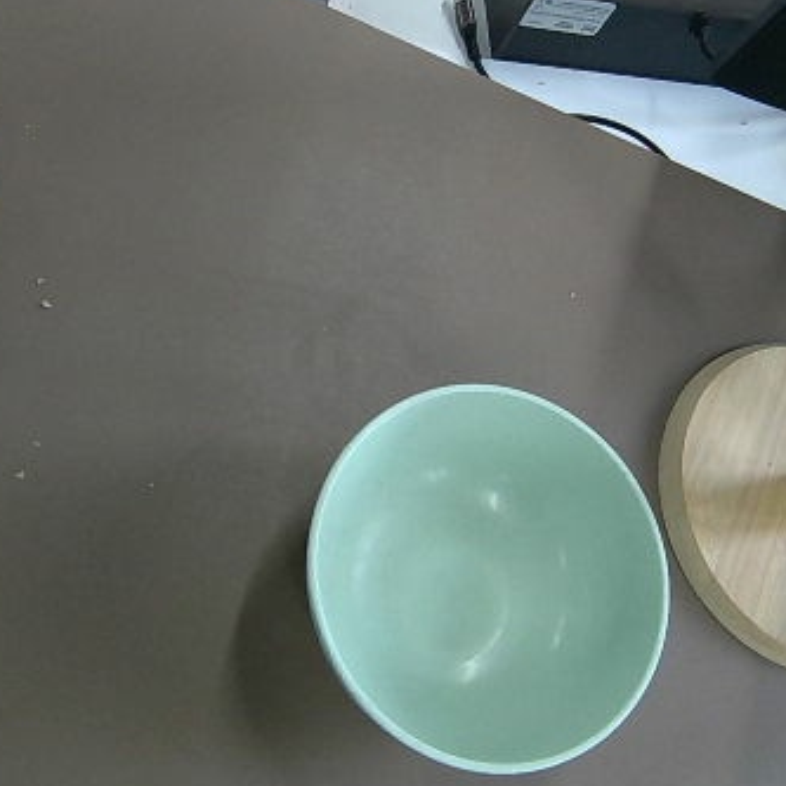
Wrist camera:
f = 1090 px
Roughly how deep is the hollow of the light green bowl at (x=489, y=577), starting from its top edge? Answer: ~5cm
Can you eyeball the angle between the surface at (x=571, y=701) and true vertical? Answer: ~32 deg
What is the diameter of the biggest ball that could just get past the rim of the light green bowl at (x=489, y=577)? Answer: ~12cm
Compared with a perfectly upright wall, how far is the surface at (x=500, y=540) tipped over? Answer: ~66 deg
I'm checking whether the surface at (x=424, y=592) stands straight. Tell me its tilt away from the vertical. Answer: ~86 deg
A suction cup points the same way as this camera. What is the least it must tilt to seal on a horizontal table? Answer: ~25 deg
